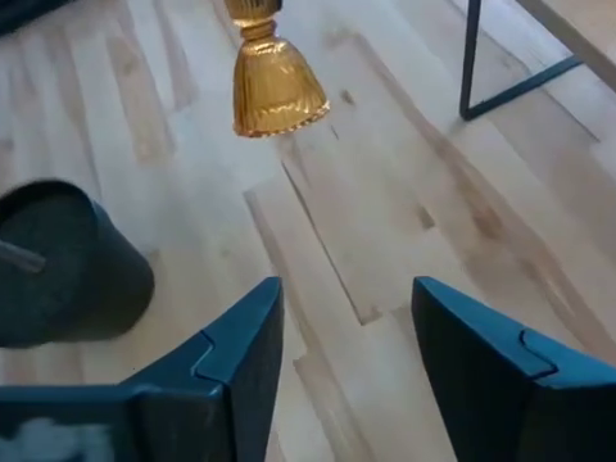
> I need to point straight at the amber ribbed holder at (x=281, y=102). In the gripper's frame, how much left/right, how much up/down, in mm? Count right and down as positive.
[-33, -37]
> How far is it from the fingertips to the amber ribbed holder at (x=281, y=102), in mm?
185
